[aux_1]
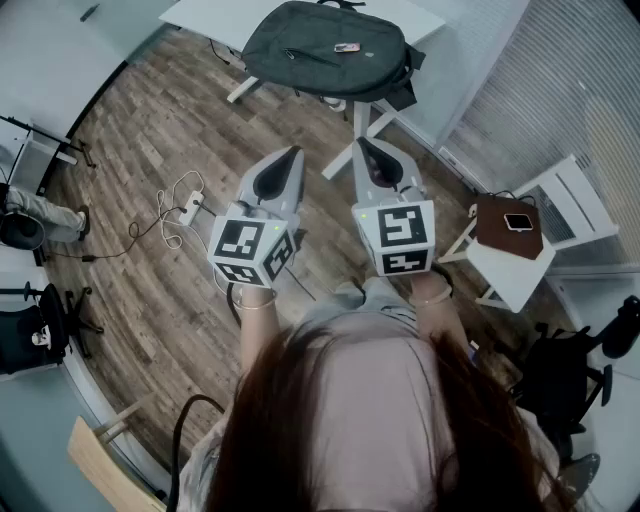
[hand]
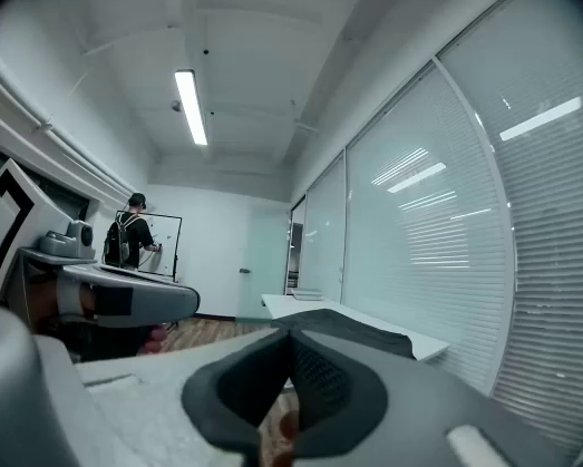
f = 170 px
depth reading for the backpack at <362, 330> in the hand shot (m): 0.52
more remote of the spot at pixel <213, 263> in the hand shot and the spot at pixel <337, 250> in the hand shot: spot at pixel <213, 263> in the hand shot
